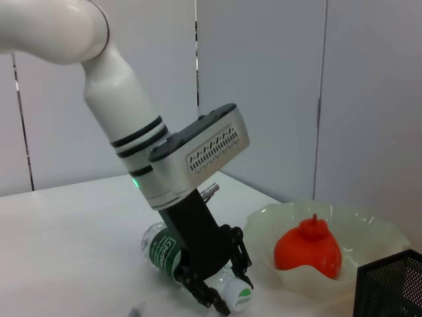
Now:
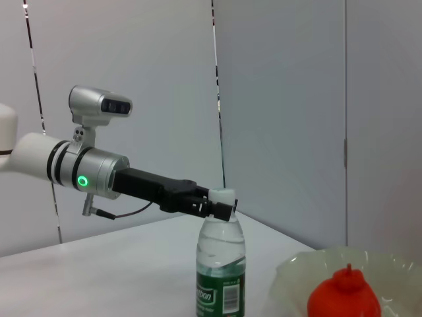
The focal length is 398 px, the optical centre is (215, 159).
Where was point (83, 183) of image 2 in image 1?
moved
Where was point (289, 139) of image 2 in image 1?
[265, 96]
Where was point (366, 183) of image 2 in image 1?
[337, 141]
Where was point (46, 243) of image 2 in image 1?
[18, 189]
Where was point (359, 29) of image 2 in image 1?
out of view
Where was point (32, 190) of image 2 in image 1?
[3, 135]
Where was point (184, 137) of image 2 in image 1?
[160, 90]
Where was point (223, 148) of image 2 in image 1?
[199, 103]
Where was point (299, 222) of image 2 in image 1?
[270, 177]
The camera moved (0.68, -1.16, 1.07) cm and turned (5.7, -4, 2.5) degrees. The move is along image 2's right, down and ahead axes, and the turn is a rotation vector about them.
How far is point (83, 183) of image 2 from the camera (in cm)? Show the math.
Same point in image 1: it moved, so can't triangulate
Depth ≈ 50.9 cm
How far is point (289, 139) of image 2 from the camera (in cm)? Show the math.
Same point in image 1: (265, 96)
Lens distortion: small
With the camera's turn undone = (265, 96) rotated by (-5.7, 4, -2.5) degrees = (291, 133)
Shift in y = 133 - 139 = -6 px, too small to triangulate
Depth ≈ 78.2 cm
